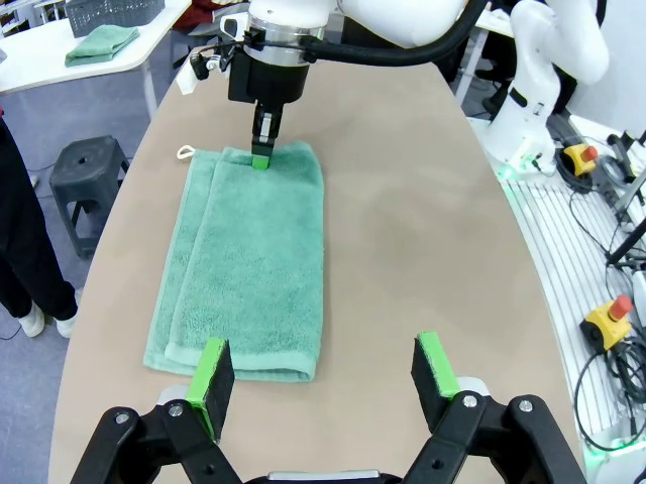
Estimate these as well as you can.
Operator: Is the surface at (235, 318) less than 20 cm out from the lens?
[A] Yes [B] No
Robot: [B]
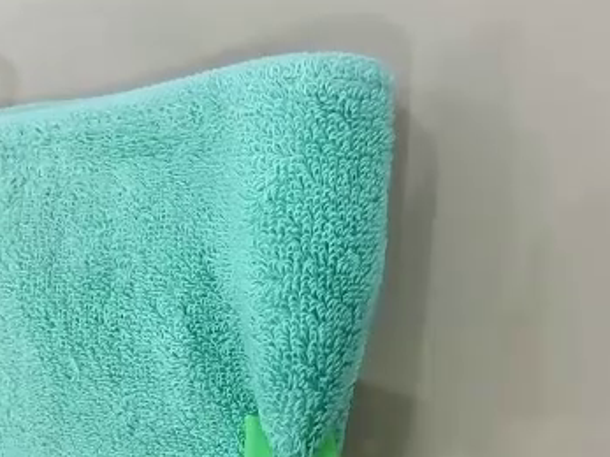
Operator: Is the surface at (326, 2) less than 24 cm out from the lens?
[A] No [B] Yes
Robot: [B]
